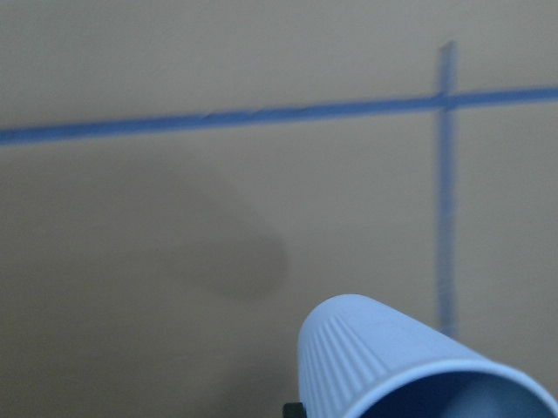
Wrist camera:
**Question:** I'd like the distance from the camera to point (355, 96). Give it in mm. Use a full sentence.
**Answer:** Relative to the camera, point (355, 96) sits at a depth of 326 millimetres.

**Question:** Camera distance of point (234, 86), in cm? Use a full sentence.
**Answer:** From where the picture was taken, point (234, 86) is about 31.6 centimetres away.

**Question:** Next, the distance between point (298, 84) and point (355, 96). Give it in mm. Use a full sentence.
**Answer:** The distance of point (298, 84) from point (355, 96) is about 47 millimetres.

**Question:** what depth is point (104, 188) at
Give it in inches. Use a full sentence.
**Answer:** The z-distance from the camera to point (104, 188) is 12.3 inches.

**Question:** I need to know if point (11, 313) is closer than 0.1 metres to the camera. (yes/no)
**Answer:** No.

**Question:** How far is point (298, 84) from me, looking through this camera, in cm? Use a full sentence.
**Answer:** The z-distance from the camera to point (298, 84) is 32.1 centimetres.

